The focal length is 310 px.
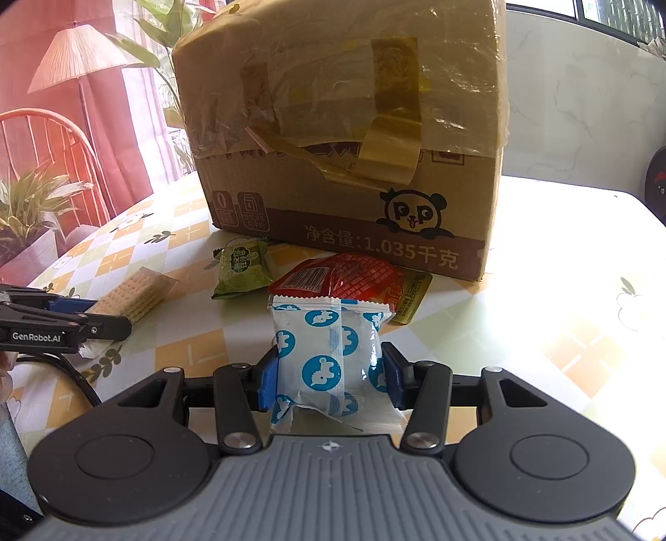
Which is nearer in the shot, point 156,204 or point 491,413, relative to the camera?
point 491,413

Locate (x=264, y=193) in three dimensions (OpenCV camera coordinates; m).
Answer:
(-0.059, -0.073, 0.268)

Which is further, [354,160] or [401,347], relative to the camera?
[354,160]

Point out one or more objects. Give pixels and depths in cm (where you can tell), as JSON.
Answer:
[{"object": "checked flower tablecloth", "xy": [541, 333], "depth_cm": 16.3}, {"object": "chair", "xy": [46, 142]}, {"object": "yellow packet", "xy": [412, 300], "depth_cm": 20.8}, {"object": "taped cardboard box", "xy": [346, 125], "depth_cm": 18.8}, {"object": "green snack packet", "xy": [244, 266], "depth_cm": 24.2}, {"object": "red snack packet", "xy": [346, 277], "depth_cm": 21.1}]

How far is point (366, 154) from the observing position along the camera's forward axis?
0.471ft

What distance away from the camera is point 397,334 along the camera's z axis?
187 mm

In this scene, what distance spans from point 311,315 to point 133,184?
2.093 ft

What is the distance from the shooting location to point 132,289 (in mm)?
231

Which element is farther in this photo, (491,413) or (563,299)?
(563,299)

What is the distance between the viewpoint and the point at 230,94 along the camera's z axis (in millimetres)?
218

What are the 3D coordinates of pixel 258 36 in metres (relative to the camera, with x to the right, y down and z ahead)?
(-0.052, -0.172, 0.171)

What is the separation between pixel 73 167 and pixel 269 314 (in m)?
0.537

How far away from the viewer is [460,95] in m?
0.143

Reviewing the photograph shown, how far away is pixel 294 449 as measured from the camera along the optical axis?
0.054 metres

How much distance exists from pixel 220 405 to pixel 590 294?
0.255 meters

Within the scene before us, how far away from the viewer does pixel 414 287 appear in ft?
0.716

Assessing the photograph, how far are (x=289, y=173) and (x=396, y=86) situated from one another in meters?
0.114

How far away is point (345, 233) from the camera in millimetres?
247
